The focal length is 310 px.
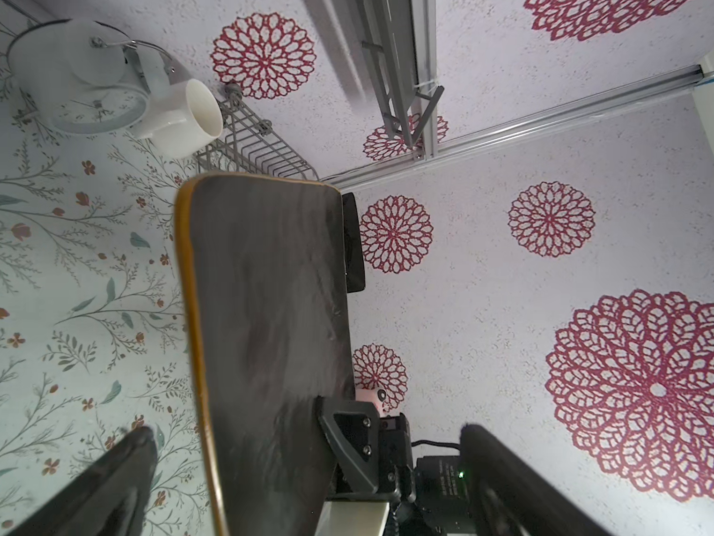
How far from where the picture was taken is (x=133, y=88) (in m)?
0.271

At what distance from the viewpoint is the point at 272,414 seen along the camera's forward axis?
0.514 ft

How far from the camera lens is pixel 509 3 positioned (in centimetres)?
46.6

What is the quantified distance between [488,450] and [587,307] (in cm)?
83.5

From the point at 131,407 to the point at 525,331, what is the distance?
79.2 centimetres

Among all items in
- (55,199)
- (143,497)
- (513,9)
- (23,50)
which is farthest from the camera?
(513,9)

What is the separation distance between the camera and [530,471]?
7.4 centimetres

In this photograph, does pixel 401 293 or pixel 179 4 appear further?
pixel 401 293

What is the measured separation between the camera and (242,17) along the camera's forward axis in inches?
15.74

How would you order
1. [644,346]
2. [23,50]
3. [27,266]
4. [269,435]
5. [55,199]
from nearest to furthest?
1. [269,435]
2. [23,50]
3. [27,266]
4. [55,199]
5. [644,346]

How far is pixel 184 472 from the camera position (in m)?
0.073

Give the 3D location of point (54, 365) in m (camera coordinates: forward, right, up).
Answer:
(0.264, -0.287, -0.087)

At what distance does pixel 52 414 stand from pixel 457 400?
2.565 feet

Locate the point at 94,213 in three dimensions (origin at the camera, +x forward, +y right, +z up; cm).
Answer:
(32.0, -29.8, 5.8)

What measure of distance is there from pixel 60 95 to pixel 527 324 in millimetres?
896

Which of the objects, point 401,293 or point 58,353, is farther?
point 401,293

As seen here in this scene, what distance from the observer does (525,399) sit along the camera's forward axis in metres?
0.781

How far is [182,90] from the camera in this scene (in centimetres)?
38.3

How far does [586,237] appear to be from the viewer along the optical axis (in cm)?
78.4

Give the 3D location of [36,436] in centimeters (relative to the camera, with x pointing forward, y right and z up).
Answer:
(24.6, -28.4, -14.1)

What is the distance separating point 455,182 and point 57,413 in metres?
0.876

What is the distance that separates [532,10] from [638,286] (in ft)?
1.899
